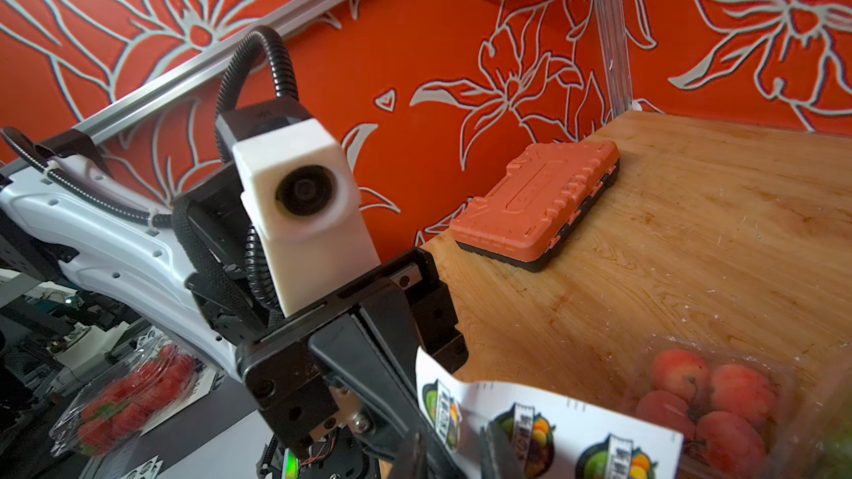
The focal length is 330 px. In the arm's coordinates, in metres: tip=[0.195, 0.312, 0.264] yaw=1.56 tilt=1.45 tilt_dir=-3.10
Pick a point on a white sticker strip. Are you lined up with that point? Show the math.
White sticker strip: pixel (619, 446)
Going straight down, the gripper lands: below the image
Offset right in the image ≈ 0.041 m
Offset up in the image ≈ -0.005 m, ignoring height (the point only appears above the landing spot because of the viewpoint)
Image right, in the arm's axes = (cos(yaw), sin(yaw)) = (cos(1.56), sin(1.56)) = (0.011, 1.000)
Image up, in the arm's axes = (-sin(yaw), cos(yaw)) = (-1.000, 0.011)
Move = offset right × image right + offset up × image up = 0.041 × (0.011, 1.000) + (-0.005) × (-1.000, 0.011) = (0.005, 0.041) m
Target = tip + move = (0.195, 0.312) + (0.005, 0.041) = (0.200, 0.353) m
Distance to move = √(0.005² + 0.041²) = 0.041 m
Lined up (within 0.02 m)? 0.041 ≥ 0.02, so no
